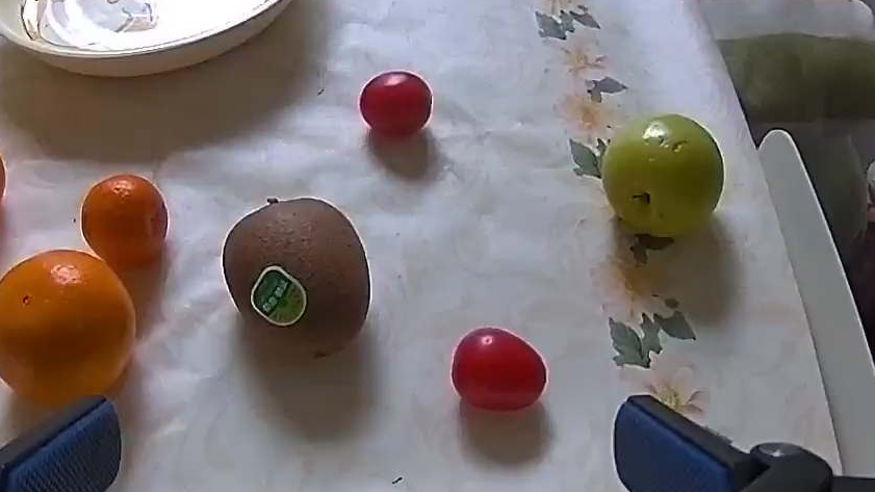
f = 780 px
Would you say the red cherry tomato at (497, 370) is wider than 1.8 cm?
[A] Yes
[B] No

[A]

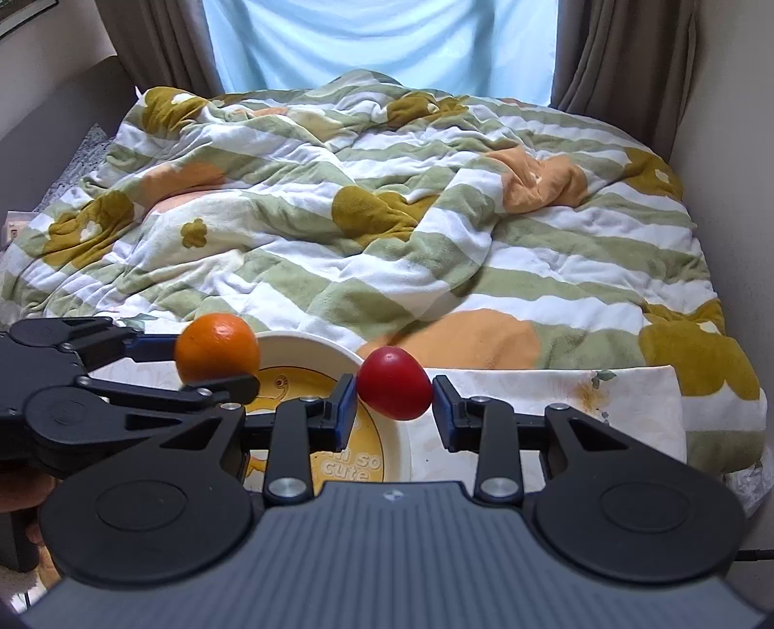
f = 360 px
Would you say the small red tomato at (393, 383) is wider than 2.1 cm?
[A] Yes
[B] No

[A]

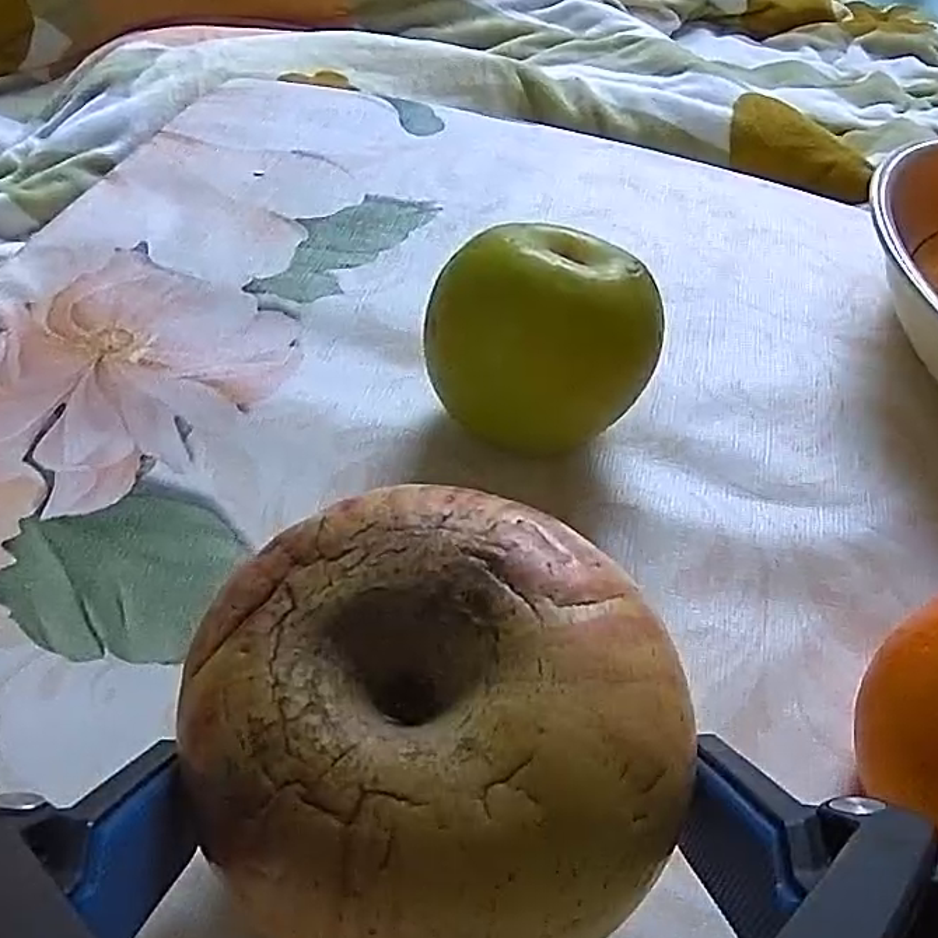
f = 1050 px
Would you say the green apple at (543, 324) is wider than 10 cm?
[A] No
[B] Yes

[A]

